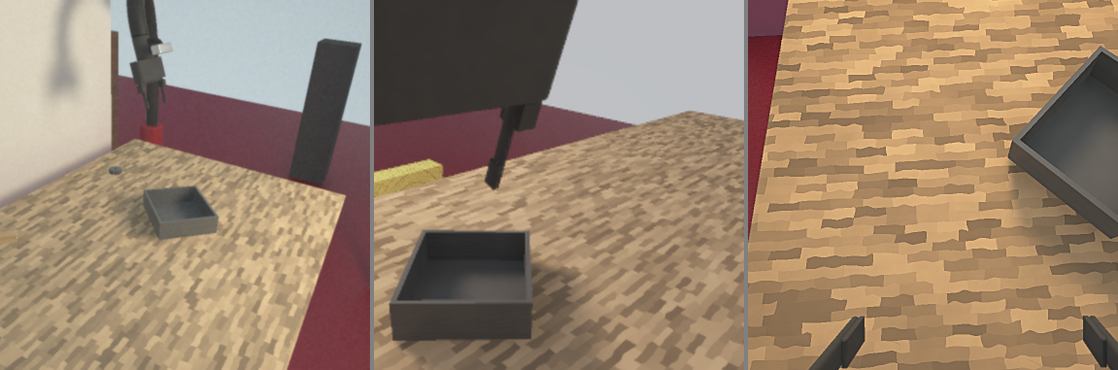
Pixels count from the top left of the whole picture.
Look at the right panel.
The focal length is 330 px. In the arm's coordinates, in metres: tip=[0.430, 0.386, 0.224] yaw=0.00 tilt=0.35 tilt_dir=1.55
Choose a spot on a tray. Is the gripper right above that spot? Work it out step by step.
Tray: pixel (1108, 142)
Spot straight below the gripper: (971, 306)
Offset right in the picture ≈ 0.165 m
Offset up in the picture ≈ 0.183 m
Picture right, in the arm's axes = (cos(yaw), sin(yaw)) = (cos(0.00), sin(0.00)) = (1.000, 0.000)
Picture up, in the arm's axes = (-sin(yaw), cos(yaw)) = (0.000, 1.000)
Move = offset right · picture right + offset up · picture up = 0.165 · (1.000, 0.000) + 0.183 · (0.000, 1.000) = (0.165, 0.183) m
Goal = tip + move = (0.430, 0.386) + (0.165, 0.183) = (0.595, 0.569) m
Length of the move = √(0.165² + 0.183²) = 0.246 m
Lined up (within 0.02 m)? 0.246 ≥ 0.02, so no
